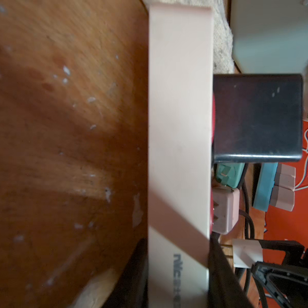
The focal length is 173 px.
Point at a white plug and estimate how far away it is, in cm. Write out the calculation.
Location: (244, 253)
Opposite edges: (233, 253), (262, 253)
Apparent span = 262 - 233 = 29 px
Physical span ≈ 3.9 cm
Depth = focal length * physical span / apparent span = 173 * 3.9 / 29 = 23.3 cm
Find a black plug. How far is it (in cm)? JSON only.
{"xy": [257, 117], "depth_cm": 9.6}
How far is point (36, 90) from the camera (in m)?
0.058
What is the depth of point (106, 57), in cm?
7.7
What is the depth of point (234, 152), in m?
0.096
